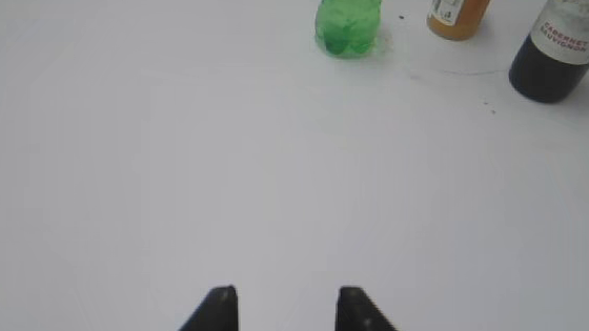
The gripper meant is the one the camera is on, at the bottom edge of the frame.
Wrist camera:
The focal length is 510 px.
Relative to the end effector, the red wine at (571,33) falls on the right.
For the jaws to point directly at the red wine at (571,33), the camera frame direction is up.
